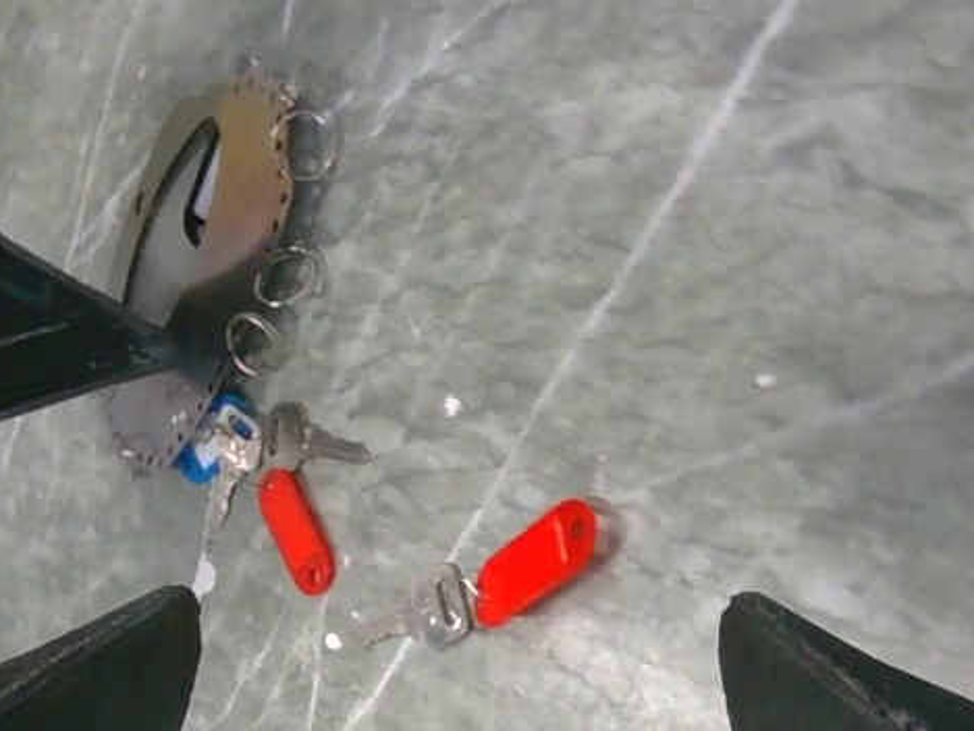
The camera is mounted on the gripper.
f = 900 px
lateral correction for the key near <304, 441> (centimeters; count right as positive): -6.1
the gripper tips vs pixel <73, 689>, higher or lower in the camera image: higher
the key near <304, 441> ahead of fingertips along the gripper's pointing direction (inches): 5.3
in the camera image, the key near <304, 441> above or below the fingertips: above
